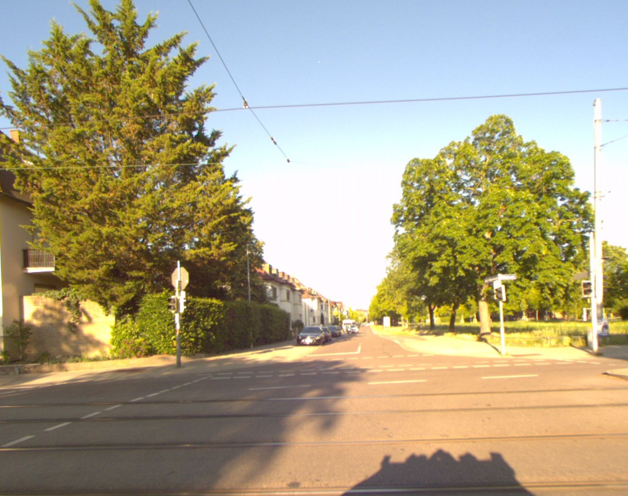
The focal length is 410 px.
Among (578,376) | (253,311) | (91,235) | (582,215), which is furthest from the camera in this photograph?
(253,311)

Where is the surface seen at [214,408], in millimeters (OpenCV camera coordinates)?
(-1996, 3229, 7751)

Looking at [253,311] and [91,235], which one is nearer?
[91,235]

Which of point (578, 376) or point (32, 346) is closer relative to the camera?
point (578, 376)

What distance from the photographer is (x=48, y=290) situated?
824 inches

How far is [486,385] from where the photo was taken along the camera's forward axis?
939 cm

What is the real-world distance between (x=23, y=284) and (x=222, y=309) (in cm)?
894

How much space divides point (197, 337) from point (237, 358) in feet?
7.58

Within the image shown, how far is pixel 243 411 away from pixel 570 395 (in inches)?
261

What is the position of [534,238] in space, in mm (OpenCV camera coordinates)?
(10747, -351, 19793)

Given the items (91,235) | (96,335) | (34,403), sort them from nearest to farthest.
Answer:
(34,403)
(91,235)
(96,335)

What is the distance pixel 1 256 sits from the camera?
18349 millimetres

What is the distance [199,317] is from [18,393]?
8.21 m

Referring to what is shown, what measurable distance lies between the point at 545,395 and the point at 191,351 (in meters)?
15.2

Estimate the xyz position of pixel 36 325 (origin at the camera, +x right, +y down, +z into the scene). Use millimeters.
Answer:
(-12541, 3624, 18517)

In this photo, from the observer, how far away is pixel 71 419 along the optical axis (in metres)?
7.33

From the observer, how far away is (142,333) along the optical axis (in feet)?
61.3

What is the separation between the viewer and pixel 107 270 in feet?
52.9

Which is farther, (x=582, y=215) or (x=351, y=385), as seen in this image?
(x=582, y=215)

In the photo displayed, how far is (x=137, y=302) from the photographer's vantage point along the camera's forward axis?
19324mm

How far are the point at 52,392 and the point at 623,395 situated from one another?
47.3 ft

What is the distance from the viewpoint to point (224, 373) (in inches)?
597

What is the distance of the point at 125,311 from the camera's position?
60.7 feet
